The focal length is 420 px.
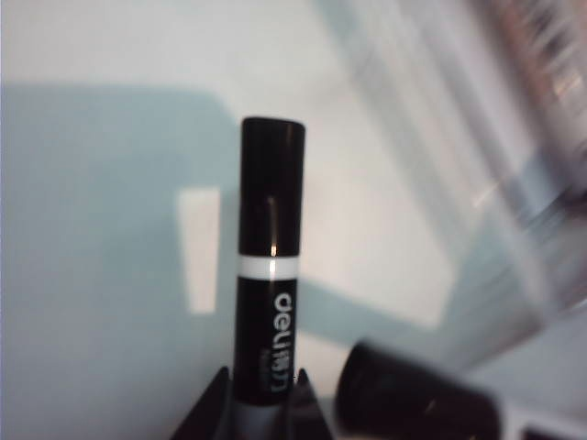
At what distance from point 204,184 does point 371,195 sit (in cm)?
5.2

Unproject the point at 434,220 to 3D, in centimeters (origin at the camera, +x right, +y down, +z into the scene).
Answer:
(4.4, 0.0, 13.7)

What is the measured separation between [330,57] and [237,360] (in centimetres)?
9.0

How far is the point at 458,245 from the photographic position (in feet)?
0.456

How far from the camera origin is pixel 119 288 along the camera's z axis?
12.0 cm

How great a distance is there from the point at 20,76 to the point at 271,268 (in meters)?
0.087

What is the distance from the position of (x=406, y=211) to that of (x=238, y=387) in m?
0.077

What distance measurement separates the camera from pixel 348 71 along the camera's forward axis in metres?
0.126

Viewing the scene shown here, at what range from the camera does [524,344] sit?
0.482ft

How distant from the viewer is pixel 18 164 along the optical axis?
0.112m

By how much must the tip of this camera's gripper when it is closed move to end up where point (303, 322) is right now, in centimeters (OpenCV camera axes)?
(1.0, -0.6, 3.6)

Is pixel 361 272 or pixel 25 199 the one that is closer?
pixel 25 199

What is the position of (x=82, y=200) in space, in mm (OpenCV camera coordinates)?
(-61, -6, 116)

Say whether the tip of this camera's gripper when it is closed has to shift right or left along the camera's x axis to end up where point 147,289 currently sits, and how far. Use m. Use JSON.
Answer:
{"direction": "left", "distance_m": 0.035}

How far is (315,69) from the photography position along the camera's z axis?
0.124 metres

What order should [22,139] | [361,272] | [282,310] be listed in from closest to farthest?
[282,310] < [22,139] < [361,272]

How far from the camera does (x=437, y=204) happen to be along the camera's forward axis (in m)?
0.136

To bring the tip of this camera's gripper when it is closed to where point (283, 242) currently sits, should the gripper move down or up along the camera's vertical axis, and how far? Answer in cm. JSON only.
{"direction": "up", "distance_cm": 3.4}

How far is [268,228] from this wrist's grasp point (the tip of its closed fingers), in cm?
3.9

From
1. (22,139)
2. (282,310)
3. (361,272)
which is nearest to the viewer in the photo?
(282,310)

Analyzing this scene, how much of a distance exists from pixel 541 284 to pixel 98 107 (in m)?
0.152

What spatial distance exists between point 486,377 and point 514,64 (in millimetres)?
102

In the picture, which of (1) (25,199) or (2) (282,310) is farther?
(1) (25,199)

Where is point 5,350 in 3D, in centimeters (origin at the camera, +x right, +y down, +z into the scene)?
(-8.2, 3.6, 11.5)

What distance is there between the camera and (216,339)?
12.6cm

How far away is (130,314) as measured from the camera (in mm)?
121
